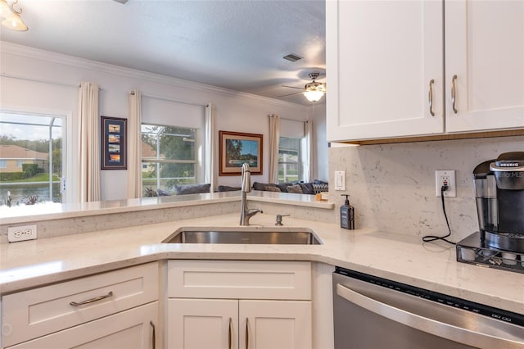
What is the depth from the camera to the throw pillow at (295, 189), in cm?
498.8
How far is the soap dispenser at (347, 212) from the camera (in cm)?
163.0
